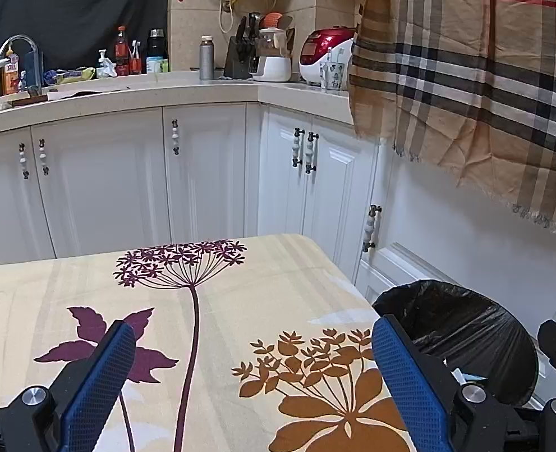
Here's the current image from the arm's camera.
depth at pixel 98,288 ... 13.9 inches
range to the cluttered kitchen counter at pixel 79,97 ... 33.5 inches
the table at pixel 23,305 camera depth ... 12.0 inches
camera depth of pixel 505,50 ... 14.5 inches
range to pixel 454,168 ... 19.5 inches
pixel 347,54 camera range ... 37.6 inches
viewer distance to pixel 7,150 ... 31.6 inches
